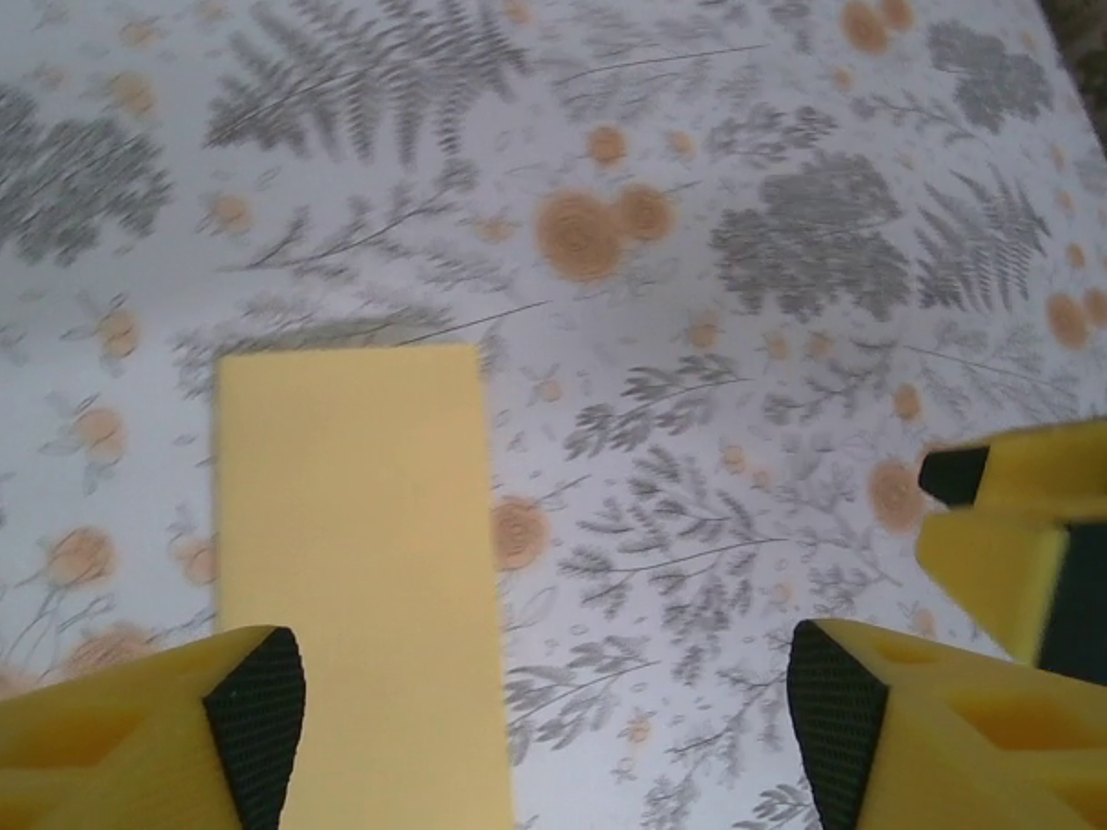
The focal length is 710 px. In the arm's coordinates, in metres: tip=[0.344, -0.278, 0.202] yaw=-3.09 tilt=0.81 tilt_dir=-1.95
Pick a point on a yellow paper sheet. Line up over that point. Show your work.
Yellow paper sheet: pixel (352, 452)
Going straight down, the gripper lands at: (336, 615)
Gap right in the picture ≈ 0.002 m
Gap up in the picture ≈ 0.060 m
Picture right, in the arm's axes = (cos(yaw), sin(yaw)) = (cos(-3.09), sin(-3.09)) = (-0.999, -0.052)
Picture up, in the arm's axes = (-sin(yaw), cos(yaw)) = (0.052, -0.999)
Move = gap right × picture right + gap up × picture up = 0.002 × (-0.999, -0.052) + 0.060 × (0.052, -0.999) = (0.001, -0.060) m
New position = tip + move = (0.344, -0.278) + (0.001, -0.060) = (0.345, -0.338) m
Length of the move = √(0.001² + (-0.060)²) = 0.060 m
Lined up before moving (within 0.02 m)? 0.060 ≥ 0.02, so no
